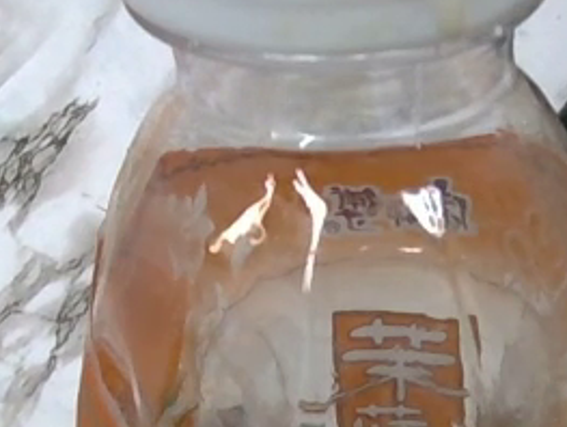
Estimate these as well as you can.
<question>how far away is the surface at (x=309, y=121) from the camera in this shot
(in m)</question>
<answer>~0.071 meters</answer>
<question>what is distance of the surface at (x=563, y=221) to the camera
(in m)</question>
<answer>~0.076 meters</answer>
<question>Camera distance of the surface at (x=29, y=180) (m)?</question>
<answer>~0.424 meters</answer>
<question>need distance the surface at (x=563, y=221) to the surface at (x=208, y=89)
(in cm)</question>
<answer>~3.4 centimeters</answer>
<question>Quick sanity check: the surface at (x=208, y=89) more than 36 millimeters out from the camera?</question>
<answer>yes</answer>
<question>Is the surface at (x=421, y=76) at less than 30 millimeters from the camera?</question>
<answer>no</answer>
